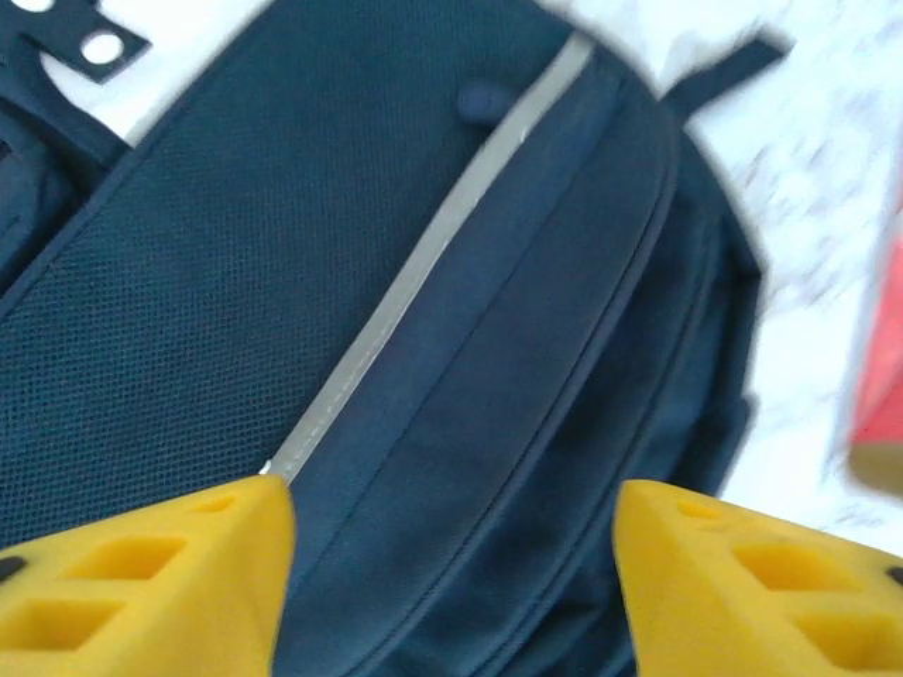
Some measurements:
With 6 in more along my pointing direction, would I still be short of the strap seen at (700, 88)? yep
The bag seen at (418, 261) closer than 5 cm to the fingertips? nope
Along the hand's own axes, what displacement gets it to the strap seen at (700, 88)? right by 14.2 cm, up by 4.1 cm, forward by 28.7 cm
